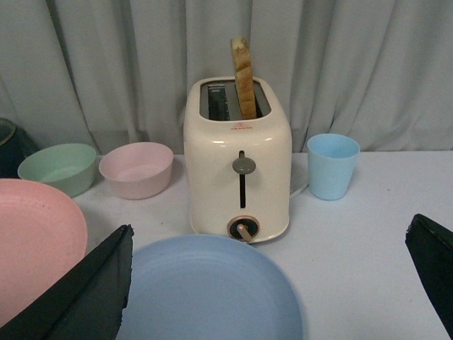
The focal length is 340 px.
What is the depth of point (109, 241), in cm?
9.1
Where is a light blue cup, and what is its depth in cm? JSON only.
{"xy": [333, 166], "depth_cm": 47.6}
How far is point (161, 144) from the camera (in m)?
0.607
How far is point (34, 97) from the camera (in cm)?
55.4
